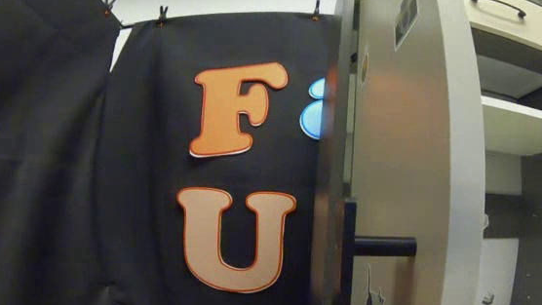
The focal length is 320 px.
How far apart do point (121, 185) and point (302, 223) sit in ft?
0.906

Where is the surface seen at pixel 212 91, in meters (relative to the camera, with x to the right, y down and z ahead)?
(-0.091, -0.107, 0.465)

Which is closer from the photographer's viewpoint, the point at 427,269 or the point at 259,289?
the point at 427,269

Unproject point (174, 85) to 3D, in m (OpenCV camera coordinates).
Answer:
(-0.157, -0.124, 0.477)

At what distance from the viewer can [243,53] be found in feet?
1.573

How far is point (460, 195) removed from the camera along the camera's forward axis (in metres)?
0.083

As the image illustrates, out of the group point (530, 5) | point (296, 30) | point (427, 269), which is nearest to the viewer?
point (427, 269)

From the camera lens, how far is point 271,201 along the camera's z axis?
414 millimetres

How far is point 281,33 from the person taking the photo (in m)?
0.484

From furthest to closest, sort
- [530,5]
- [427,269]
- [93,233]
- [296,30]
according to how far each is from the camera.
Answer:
[296,30], [93,233], [530,5], [427,269]

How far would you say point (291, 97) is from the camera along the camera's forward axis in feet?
1.483

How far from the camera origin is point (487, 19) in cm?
20.5

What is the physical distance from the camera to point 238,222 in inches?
16.33

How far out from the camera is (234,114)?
1.482ft

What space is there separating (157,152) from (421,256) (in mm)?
427

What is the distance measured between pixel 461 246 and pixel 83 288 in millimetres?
460

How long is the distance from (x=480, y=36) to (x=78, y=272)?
1.850 feet

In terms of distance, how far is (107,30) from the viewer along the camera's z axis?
1.523 ft

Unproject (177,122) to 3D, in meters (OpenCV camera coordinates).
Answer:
(-0.143, -0.055, 0.460)

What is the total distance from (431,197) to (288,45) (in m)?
0.438

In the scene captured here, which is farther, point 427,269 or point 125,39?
point 125,39

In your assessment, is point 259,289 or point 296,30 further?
point 296,30

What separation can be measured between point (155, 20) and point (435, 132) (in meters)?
0.579
